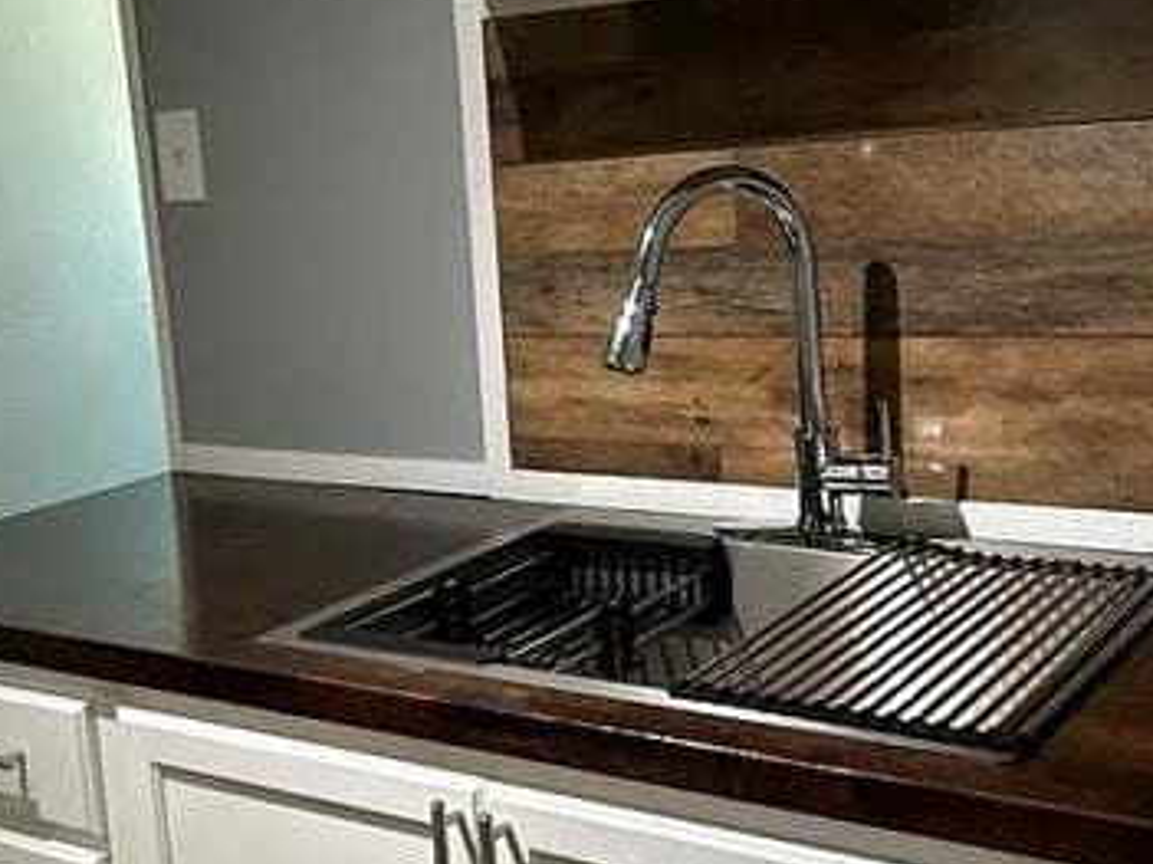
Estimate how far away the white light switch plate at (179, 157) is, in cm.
230.1
